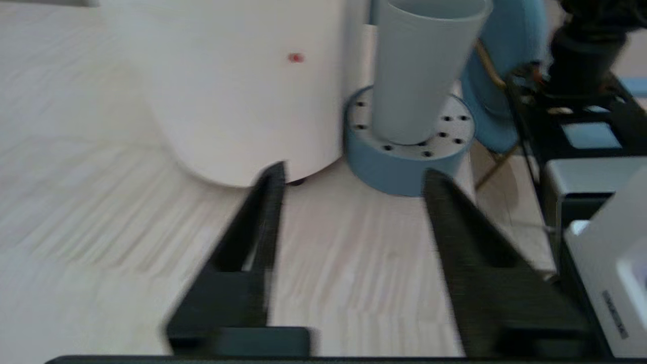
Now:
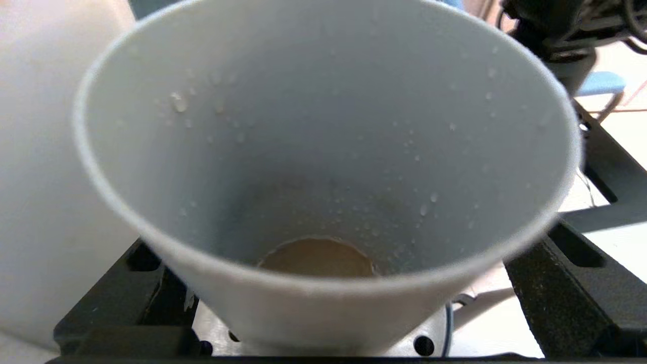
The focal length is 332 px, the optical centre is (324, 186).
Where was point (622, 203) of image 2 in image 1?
[629, 146]
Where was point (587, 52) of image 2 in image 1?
[616, 37]
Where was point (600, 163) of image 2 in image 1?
[623, 122]
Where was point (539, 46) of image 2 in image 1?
[578, 30]
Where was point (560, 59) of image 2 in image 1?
[594, 40]
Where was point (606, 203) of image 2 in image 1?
[616, 145]
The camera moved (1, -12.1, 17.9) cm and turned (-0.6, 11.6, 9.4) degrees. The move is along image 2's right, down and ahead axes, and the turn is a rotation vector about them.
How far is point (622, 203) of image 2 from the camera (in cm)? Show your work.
Same point in image 1: (629, 146)
Lens distortion: small
Without the rotation = (629, 146) rotated by (0.6, -11.6, -9.4) degrees = (515, 111)
Disparity in x = 515 - 622 = -107 px
Pixels from centre = 515 - 324 = 191 px
Depth = (focal length · move right - pixels from centre · move ahead) / disparity = (332 · 1 - 191 · 17.9) / (-107) = (332 - 3418.9) / (-107) = -3086.9 / (-107) = 28.8 cm
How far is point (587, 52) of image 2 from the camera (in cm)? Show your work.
Same point in image 1: (616, 37)
Lens distortion: small
Without the rotation = (616, 37) rotated by (0.6, -11.6, -9.4) degrees = (491, 17)
Disparity in x = 491 - 587 = -96 px
Pixels from centre = 491 - 324 = 167 px
Depth = (focal length · move right - pixels from centre · move ahead) / disparity = (332 · 1 - 167 · 17.9) / (-96) = (332 - 2989.3) / (-96) = -2657.3 / (-96) = 27.7 cm
